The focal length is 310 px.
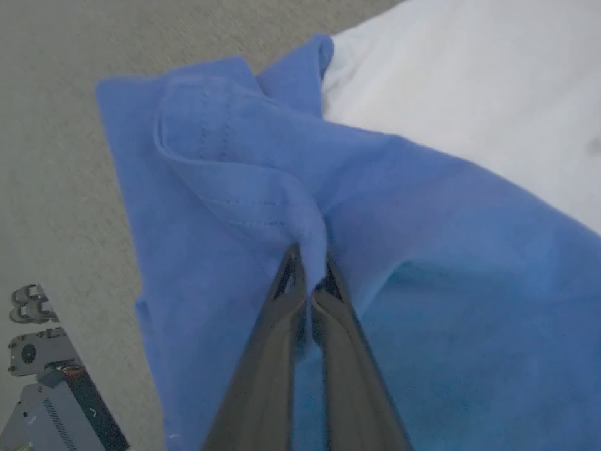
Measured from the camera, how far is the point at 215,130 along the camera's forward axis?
0.107 metres

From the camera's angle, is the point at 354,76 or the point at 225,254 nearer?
the point at 225,254

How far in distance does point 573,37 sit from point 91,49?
0.768 feet

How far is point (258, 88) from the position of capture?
12.0 cm

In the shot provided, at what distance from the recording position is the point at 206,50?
0.503 ft

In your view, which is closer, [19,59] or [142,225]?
[142,225]

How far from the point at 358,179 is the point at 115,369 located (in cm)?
13.9

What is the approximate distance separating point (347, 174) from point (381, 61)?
54 millimetres

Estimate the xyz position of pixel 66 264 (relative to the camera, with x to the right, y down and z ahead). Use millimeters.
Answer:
(-121, 20, 155)

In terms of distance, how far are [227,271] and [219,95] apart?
6.1cm

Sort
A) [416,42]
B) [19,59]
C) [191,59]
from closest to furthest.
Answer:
[416,42], [191,59], [19,59]

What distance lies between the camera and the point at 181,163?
0.103 metres

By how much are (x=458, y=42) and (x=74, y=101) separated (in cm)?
19.5

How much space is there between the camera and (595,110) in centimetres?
10.7

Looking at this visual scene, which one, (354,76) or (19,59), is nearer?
(354,76)

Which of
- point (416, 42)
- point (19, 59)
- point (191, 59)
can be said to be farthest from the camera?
point (19, 59)

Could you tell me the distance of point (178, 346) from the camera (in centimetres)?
10.2

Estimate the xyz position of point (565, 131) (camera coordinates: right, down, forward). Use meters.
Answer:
(0.094, -0.033, 0.108)

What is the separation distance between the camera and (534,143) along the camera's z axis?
0.109m

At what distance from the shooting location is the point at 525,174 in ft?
0.356

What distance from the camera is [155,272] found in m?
0.110

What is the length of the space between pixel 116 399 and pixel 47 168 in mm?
128

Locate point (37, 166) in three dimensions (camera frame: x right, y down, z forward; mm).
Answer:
(-148, -33, 167)
